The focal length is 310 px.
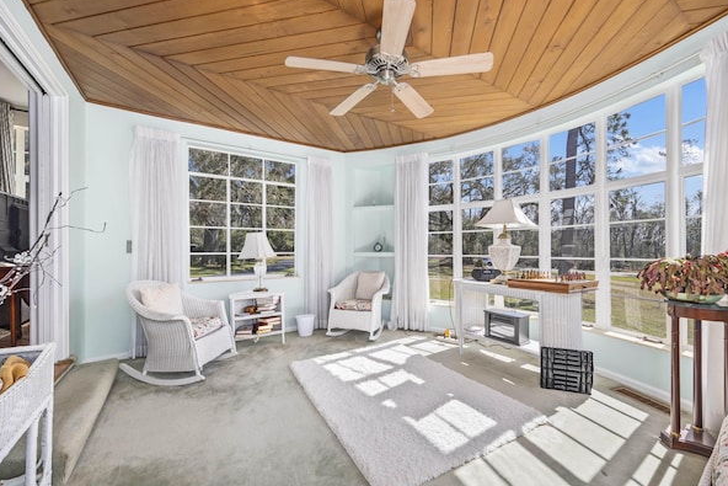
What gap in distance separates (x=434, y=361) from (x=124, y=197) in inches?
143

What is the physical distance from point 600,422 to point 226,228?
412cm

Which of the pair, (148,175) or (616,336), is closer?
(616,336)

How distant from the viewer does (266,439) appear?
1.88 metres

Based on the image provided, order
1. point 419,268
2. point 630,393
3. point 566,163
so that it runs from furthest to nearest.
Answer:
point 419,268 → point 566,163 → point 630,393

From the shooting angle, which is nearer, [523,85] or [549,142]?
[523,85]

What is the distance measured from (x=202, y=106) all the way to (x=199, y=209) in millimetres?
1231

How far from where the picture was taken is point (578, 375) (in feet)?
7.90

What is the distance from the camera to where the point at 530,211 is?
3.52 m

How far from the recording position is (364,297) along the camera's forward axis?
4.25 m

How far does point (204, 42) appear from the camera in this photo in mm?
2247

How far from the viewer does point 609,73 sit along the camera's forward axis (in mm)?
2652

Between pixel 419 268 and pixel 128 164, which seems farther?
pixel 419 268

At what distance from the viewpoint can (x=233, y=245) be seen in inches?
161

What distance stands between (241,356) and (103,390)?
1.18 metres

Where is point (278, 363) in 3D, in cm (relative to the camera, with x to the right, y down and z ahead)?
(-85, 121, 310)

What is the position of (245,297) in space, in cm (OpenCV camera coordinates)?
(-137, 63, 362)

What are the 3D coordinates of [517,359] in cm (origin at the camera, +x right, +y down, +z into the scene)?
(155, 118, 313)

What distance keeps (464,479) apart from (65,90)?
393cm

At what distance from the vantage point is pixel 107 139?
3233mm

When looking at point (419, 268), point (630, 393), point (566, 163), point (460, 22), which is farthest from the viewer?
point (419, 268)

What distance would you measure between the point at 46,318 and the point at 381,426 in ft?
8.76

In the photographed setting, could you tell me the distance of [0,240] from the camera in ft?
6.86
